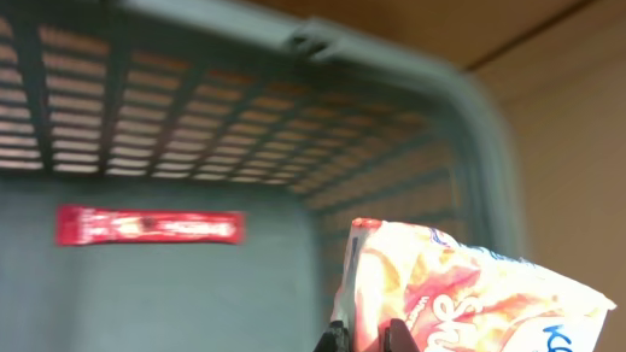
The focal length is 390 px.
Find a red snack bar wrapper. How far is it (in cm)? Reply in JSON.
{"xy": [91, 226], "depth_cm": 33.8}
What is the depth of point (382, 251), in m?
0.106
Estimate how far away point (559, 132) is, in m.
0.519
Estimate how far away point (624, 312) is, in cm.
44.3
